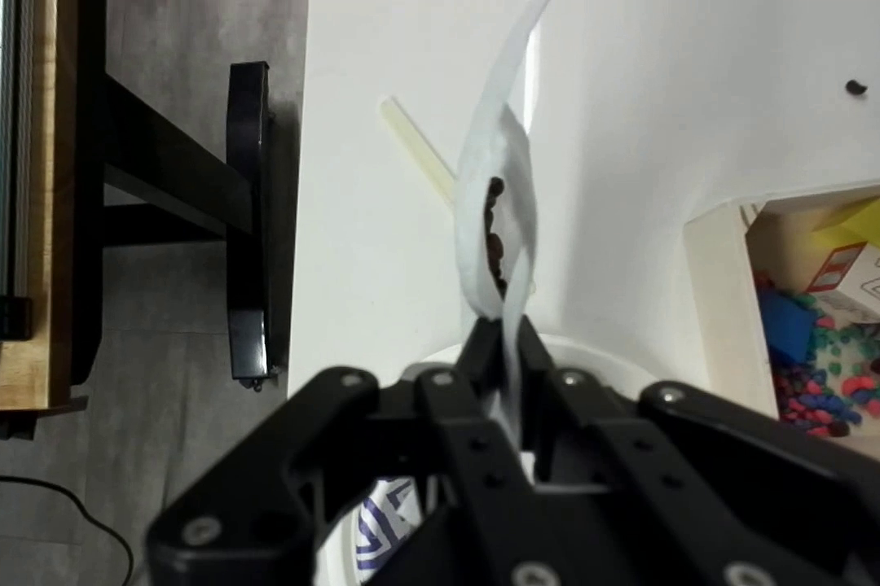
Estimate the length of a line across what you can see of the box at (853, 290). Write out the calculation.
True size ~ 4.1 cm
Endpoints: (853, 245), (853, 321)
Size in pixels = 321 - 245 = 76 px
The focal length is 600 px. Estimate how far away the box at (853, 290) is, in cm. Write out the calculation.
Depth = focal length * true size / size in pixels = 600 * 4.1 / 76 = 32.4 cm
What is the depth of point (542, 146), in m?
0.358
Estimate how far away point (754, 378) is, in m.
0.285
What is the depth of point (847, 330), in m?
0.324
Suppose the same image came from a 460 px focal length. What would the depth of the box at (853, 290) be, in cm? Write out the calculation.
Depth = focal length * true size / size in pixels = 460 * 4.1 / 76 = 24.8 cm
